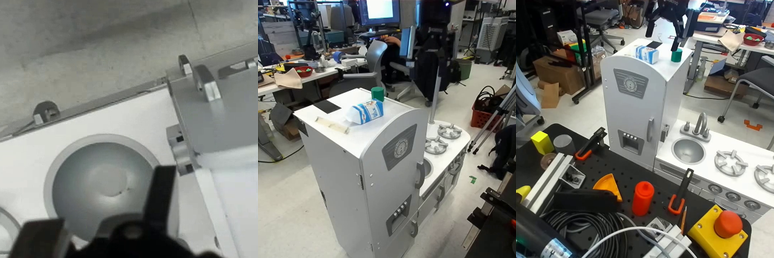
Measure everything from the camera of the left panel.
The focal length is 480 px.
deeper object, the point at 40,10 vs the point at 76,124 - The point at 40,10.
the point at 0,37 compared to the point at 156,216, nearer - The point at 156,216.
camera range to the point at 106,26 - 109.7 cm.
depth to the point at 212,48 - 108.9 cm.
